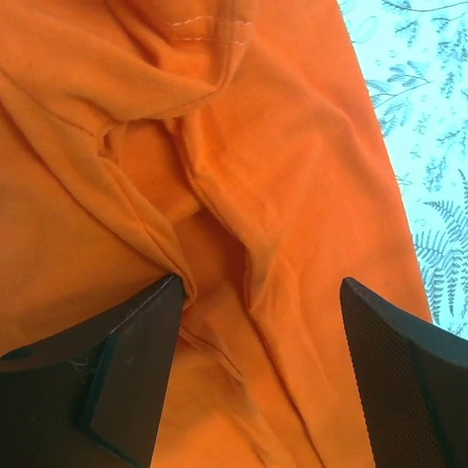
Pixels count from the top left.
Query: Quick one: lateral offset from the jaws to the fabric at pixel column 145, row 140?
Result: Maybe 0.042 m to the left.
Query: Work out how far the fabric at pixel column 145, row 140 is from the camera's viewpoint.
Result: The fabric at pixel column 145, row 140 sits about 0.141 m away.
